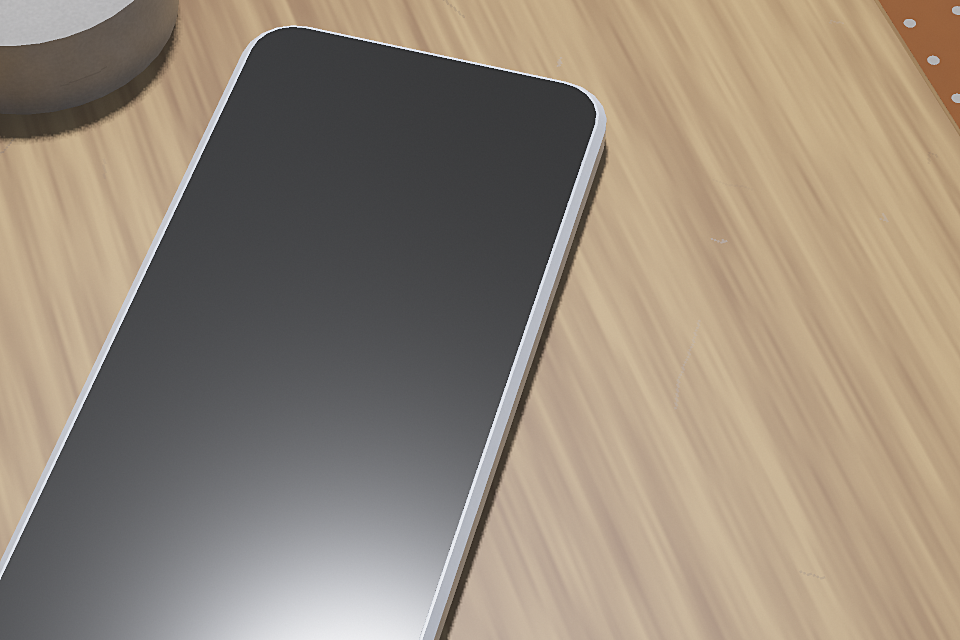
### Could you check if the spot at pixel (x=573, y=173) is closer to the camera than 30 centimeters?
No

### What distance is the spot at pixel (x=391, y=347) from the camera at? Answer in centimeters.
39.8 centimeters

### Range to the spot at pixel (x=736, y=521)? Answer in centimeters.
38.7 centimeters

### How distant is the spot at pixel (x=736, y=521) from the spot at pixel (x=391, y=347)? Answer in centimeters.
6.7 centimeters

